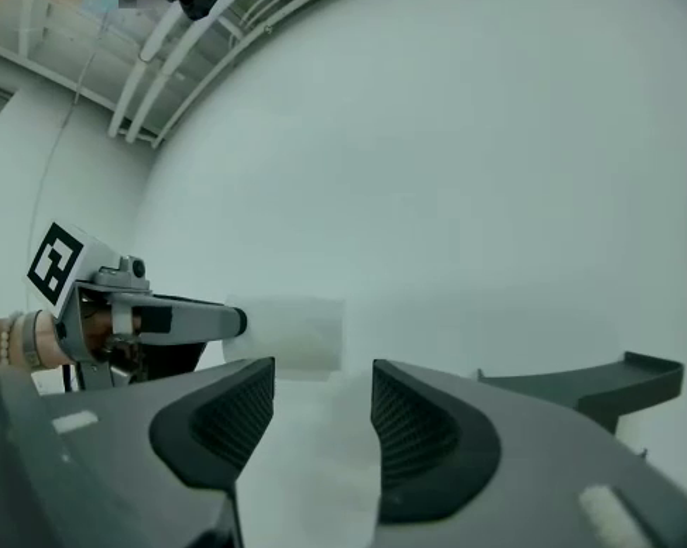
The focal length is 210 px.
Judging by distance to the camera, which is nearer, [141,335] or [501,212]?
[141,335]

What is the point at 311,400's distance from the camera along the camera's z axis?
264 millimetres

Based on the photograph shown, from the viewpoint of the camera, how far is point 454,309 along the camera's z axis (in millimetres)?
207

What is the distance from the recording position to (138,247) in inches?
38.75

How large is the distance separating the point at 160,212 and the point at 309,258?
3.400ft

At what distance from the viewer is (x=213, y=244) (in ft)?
1.48

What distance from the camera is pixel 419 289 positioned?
22.8 cm

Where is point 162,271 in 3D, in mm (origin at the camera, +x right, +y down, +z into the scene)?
(-662, -1, 630)

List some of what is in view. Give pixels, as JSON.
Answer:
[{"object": "holder", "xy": [607, 386]}, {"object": "roll", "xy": [294, 333]}]

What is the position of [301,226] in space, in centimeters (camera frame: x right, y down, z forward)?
(-6.6, -7.5, 32.3)

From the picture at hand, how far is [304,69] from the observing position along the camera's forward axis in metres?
0.42

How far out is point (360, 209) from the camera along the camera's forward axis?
27.8cm

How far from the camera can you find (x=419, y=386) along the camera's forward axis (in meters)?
0.07

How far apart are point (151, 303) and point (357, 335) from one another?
209 mm

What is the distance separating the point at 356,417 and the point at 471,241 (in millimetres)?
239

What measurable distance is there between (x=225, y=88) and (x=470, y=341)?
1357 millimetres

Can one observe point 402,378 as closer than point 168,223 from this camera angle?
Yes

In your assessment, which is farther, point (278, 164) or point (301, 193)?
point (278, 164)
